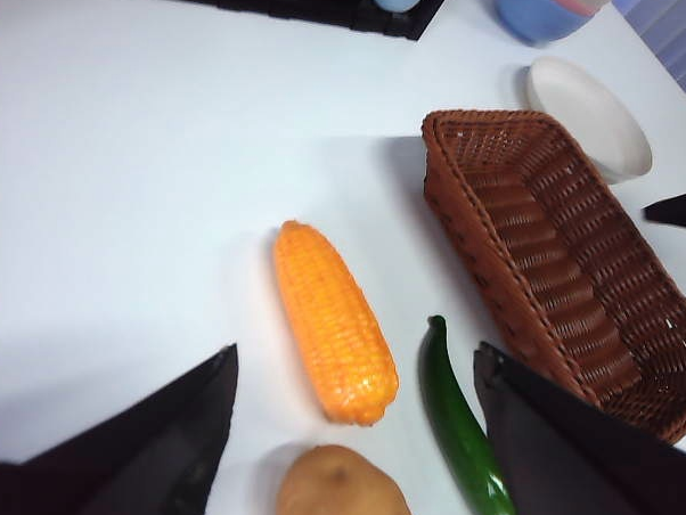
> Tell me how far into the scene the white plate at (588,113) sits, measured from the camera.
27.1 in.
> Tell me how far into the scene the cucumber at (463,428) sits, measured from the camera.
12.2 in.
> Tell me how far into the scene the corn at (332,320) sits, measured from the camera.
11.0 in.
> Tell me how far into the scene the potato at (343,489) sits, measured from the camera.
9.0 in.
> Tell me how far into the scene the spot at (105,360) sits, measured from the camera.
11.0 in.
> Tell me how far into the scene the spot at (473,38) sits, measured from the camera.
26.3 in.
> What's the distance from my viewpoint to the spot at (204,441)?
4.3 in.
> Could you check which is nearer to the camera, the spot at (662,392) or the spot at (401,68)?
The spot at (662,392).
